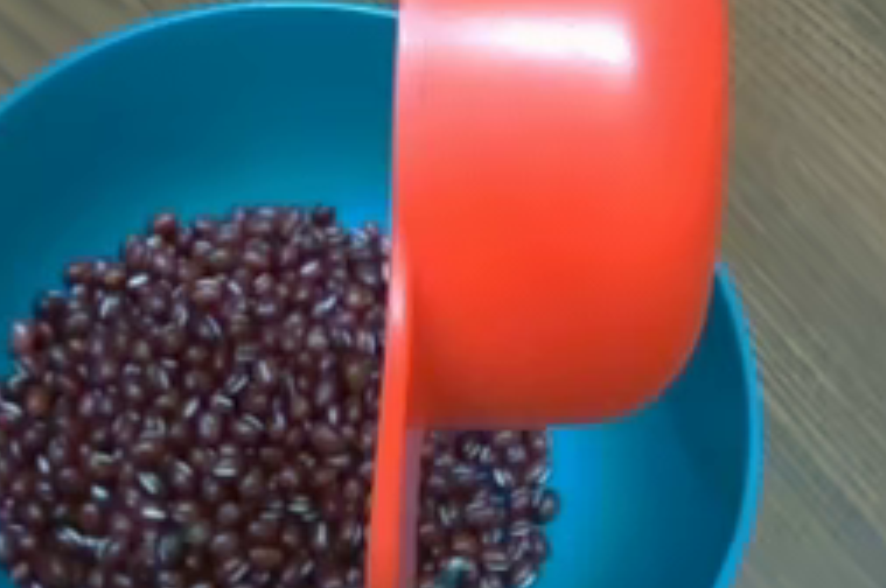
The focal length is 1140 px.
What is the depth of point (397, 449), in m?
0.090
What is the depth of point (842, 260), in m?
0.380
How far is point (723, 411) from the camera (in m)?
0.229
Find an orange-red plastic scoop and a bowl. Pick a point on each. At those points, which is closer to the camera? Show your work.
Orange-red plastic scoop: at (562, 43), depth: about 9.8 cm
Bowl: at (211, 113), depth: about 26.6 cm
Comparison: 9.8 < 26.6
Answer: orange-red plastic scoop
